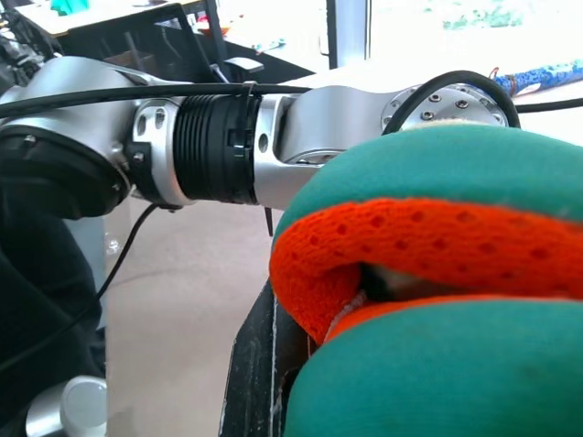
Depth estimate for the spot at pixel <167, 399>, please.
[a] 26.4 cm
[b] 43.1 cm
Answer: a
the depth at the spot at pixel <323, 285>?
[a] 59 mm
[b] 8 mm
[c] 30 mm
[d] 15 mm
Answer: a
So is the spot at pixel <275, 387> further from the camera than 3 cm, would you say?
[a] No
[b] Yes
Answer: b
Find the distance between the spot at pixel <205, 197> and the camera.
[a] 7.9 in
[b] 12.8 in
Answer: a
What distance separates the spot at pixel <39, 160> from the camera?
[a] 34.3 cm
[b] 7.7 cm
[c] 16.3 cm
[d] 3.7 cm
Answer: c
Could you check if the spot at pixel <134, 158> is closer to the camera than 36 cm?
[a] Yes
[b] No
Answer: a
